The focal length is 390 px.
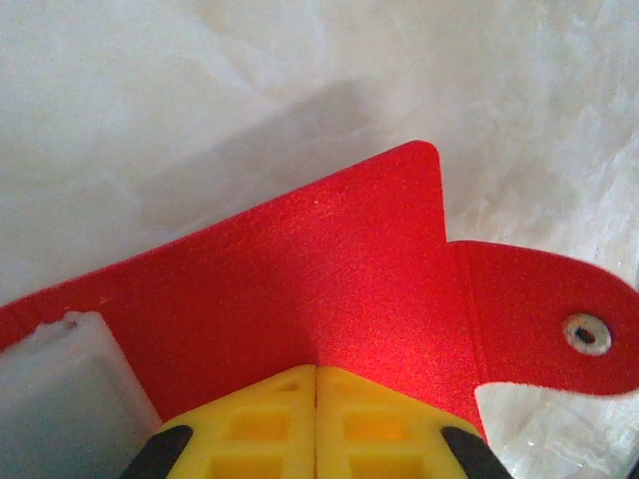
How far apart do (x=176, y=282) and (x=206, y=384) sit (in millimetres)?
24

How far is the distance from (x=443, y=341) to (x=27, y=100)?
0.11 metres

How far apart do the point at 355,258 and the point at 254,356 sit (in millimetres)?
33

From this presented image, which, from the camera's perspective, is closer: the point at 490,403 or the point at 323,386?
the point at 323,386

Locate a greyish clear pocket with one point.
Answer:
(60,390)

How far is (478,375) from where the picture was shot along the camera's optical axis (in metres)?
0.12

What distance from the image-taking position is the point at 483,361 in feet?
0.38

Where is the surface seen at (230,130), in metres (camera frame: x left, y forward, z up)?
(0.018, 0.084, 0.024)

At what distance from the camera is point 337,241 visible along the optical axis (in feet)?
0.31

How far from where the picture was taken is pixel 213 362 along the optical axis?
84mm

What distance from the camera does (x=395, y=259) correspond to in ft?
0.34

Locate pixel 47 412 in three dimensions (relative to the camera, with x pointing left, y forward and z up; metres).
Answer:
(0.041, 0.060, -0.026)

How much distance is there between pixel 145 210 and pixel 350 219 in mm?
46

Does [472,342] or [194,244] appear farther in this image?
[472,342]

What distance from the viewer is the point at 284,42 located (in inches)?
3.44

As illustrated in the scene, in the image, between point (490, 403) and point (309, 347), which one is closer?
point (309, 347)

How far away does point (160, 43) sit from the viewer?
0.07 metres

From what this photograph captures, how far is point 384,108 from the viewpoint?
0.354 feet
